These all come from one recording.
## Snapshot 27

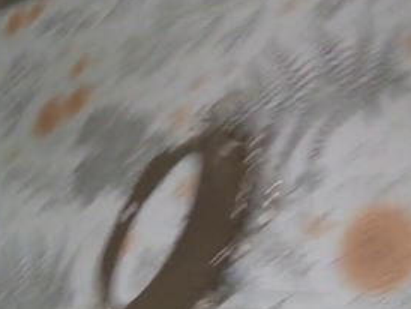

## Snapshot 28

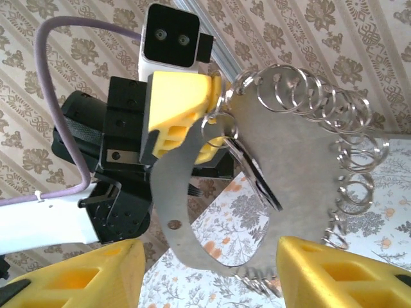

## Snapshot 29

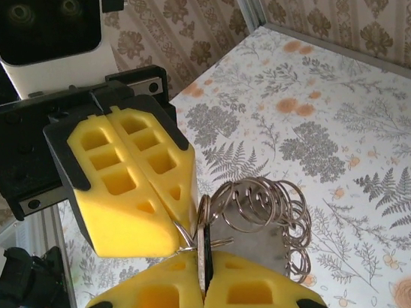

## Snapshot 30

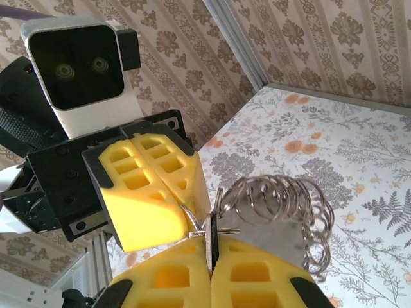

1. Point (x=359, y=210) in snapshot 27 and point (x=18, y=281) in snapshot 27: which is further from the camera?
point (x=18, y=281) in snapshot 27
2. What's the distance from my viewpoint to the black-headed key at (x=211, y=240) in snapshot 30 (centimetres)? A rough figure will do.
8
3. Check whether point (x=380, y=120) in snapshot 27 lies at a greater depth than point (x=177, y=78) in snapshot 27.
no
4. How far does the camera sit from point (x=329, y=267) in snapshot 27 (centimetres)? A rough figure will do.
31
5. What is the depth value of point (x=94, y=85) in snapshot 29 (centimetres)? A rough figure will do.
15
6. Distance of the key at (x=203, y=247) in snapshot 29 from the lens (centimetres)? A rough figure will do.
8
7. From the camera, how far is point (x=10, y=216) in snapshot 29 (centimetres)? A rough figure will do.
79
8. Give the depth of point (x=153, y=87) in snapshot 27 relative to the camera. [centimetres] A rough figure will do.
47
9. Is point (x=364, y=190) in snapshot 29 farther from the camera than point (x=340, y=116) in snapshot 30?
no
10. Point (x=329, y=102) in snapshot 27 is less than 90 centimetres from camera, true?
yes
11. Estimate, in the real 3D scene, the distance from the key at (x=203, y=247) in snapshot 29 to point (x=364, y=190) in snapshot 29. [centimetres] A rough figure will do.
41
